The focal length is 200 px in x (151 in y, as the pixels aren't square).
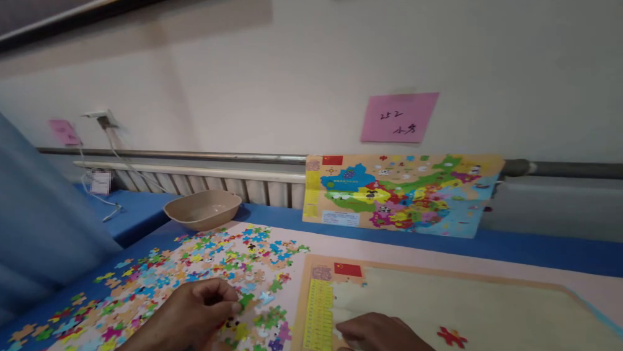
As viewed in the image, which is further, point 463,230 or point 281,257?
point 463,230

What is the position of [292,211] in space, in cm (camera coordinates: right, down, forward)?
(-6.7, 16.7, 67.2)

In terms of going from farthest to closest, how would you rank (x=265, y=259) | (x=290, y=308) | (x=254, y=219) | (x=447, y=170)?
(x=254, y=219), (x=447, y=170), (x=265, y=259), (x=290, y=308)

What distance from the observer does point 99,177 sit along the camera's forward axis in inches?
30.55

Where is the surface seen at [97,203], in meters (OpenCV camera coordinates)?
(-0.912, 0.153, 0.665)

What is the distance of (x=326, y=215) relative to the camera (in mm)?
589

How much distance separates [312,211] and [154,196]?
75.8 cm

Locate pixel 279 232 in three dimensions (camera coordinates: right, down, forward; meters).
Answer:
(-0.090, 0.215, 0.530)

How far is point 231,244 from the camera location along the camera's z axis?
462 mm

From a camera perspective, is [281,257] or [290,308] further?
[281,257]

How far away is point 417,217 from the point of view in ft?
1.833

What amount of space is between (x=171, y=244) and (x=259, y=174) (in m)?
0.375

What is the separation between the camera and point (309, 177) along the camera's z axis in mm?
586

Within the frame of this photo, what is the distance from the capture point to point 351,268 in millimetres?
413

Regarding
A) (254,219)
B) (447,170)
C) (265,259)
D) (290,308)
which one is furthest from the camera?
(254,219)

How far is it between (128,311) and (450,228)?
29.51 inches

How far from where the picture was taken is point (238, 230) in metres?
0.526

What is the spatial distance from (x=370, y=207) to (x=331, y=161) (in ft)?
0.657

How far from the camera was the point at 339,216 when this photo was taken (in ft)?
1.923

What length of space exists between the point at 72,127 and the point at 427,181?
1.499 m

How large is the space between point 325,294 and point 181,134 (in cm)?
81.0

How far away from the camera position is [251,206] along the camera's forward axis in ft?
2.285

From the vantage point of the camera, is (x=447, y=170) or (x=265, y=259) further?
(x=447, y=170)
